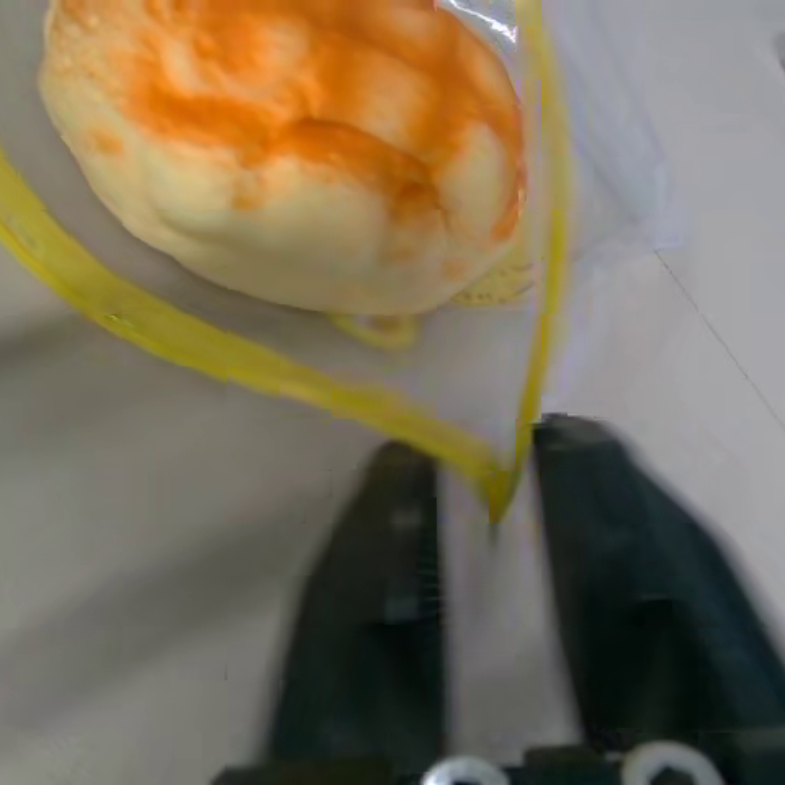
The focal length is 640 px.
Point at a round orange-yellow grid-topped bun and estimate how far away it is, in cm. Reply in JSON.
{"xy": [318, 151], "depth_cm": 8.1}
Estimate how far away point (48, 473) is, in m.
0.097
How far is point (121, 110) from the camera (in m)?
0.082
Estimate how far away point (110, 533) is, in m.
0.097
